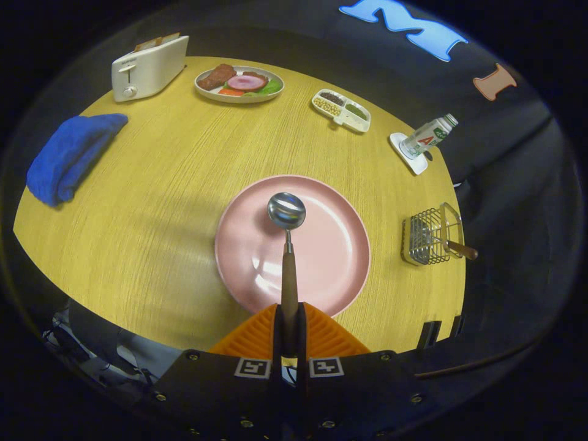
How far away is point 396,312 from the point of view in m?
0.274

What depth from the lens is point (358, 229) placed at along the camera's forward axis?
27.3cm

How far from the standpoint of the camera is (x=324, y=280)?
0.242 meters

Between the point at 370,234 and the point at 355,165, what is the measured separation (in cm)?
15.9

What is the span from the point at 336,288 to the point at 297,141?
280 mm

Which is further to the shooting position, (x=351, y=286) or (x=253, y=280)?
(x=351, y=286)

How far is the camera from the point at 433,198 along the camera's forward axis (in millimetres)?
456

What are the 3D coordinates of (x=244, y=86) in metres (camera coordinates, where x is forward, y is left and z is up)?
(0.324, 0.102, 0.326)

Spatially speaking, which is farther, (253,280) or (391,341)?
(391,341)

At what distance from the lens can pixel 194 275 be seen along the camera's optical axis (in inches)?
7.65

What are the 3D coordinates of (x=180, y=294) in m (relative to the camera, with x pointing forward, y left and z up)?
(0.179, 0.123, -0.090)

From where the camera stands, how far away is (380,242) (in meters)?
0.314

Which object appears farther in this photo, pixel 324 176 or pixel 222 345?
pixel 324 176

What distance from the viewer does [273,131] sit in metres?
0.323

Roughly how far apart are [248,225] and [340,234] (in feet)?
0.414

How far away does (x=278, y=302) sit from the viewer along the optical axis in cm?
21.0

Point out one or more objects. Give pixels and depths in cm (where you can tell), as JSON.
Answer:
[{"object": "white toaster", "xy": [149, 67]}, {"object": "folded blue cloth", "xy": [71, 156]}, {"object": "brown handle", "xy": [463, 249]}, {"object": "pink plate", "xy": [325, 257], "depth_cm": 25.6}, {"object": "small bottle", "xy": [428, 136], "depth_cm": 38.5}, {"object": "wire cutlery holder", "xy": [430, 236]}]

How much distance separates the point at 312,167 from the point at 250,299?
9.61 inches
